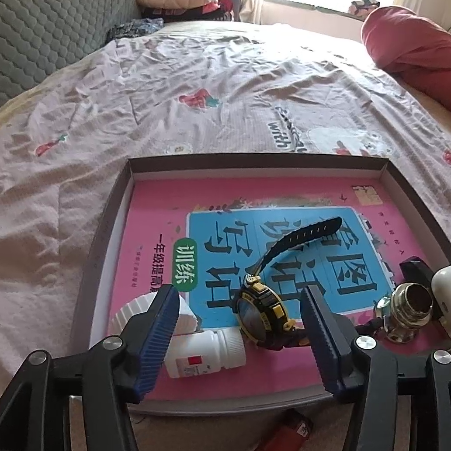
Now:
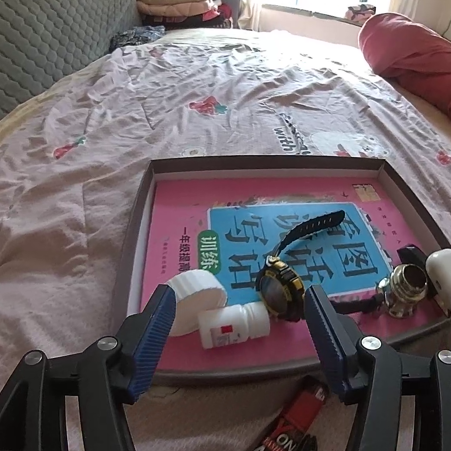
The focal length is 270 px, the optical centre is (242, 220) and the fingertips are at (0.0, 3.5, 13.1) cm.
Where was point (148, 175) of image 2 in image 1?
[125, 175]
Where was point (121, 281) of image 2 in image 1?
[84, 296]
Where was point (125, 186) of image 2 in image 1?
[101, 187]
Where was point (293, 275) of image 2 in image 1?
[274, 299]
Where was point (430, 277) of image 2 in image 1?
[436, 298]
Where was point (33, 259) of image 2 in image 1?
[7, 266]
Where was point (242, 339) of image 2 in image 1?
[214, 370]
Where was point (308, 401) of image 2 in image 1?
[288, 437]
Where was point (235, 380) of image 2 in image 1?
[203, 417]
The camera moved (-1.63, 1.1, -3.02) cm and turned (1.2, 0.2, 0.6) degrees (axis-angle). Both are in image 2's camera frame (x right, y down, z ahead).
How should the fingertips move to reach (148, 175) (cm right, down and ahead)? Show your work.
Match in image 1: (125, 175)
Lens distortion: too large to triangulate
Depth ≈ 27.6 cm
Right of the camera ≈ -10.0 cm
Down from the camera ≈ -4.8 cm
Offset = (right, down, depth) − fingertips = (-10.0, -4.8, 27.6) − (0.0, 3.5, 13.1) = (-10.0, -8.3, 14.5) cm
Would the fingertips close on that exact spot? no
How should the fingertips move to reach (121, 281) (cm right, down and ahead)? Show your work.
Match in image 1: (84, 296)
Lens distortion: too large to triangulate
Depth ≈ 18.0 cm
Right of the camera ≈ -8.8 cm
Down from the camera ≈ 4.5 cm
Offset = (right, down, depth) − fingertips = (-8.8, 4.5, 18.0) − (0.0, 3.5, 13.1) = (-8.8, 1.0, 4.9) cm
Would the fingertips close on that exact spot? no
